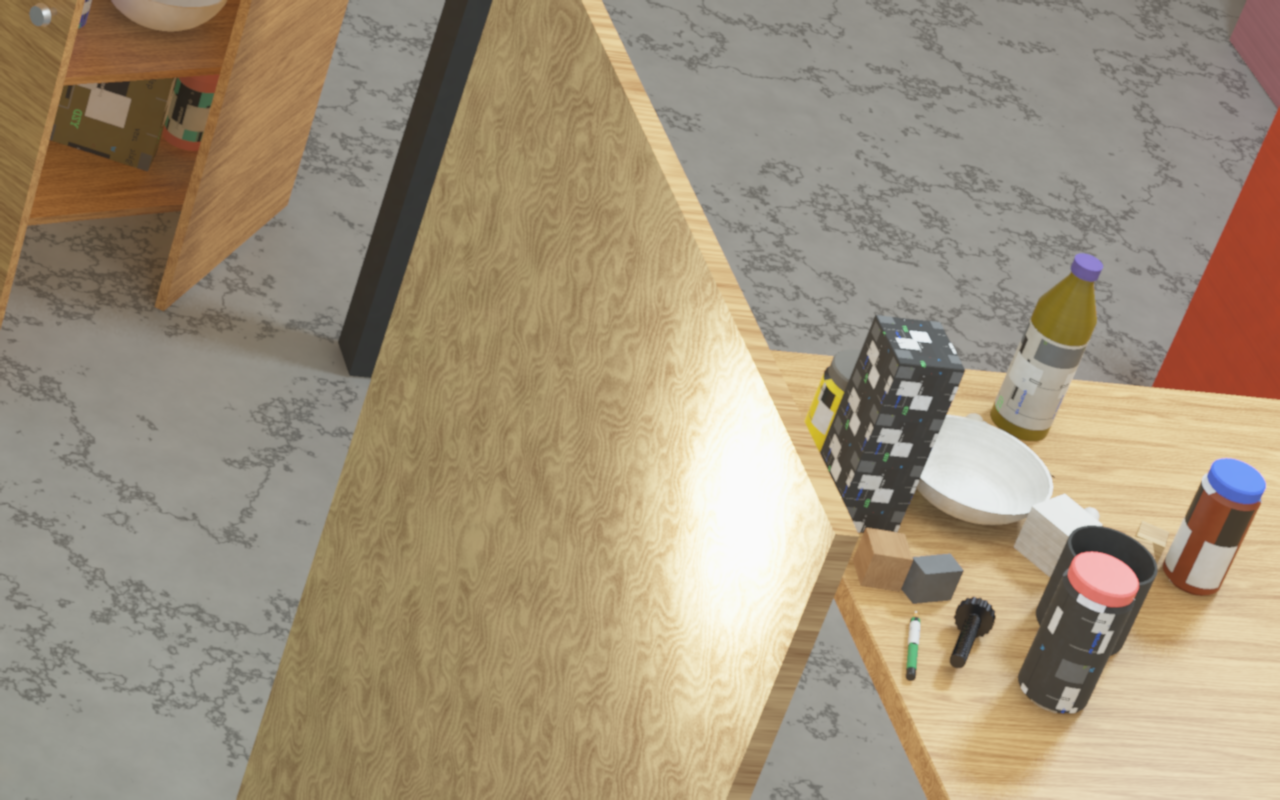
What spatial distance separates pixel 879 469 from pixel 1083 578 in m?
0.265

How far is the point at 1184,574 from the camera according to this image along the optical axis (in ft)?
12.611

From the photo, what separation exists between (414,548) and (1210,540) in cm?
77.7

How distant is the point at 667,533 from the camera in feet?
10.401

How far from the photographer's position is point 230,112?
5.018m

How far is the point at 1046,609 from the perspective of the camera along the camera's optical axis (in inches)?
146.57

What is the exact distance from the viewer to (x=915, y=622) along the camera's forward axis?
12.000 feet

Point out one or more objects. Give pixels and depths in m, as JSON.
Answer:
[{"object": "box", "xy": [890, 418], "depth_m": 3.691}, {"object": "jar", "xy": [1214, 527], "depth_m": 3.809}]

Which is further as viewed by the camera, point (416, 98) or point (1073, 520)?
point (416, 98)

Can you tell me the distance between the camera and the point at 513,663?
3466 mm

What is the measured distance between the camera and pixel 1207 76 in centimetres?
668.8

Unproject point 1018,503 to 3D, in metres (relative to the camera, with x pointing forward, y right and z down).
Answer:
(3.876, 0.375, 0.103)

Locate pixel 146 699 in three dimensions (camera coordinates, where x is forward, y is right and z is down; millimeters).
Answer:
(4493, -567, 344)

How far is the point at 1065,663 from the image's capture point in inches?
141.19

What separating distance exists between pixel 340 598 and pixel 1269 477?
980mm

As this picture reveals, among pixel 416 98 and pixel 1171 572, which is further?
pixel 416 98

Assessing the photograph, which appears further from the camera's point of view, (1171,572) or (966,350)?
(966,350)

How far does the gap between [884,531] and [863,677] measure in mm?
1262
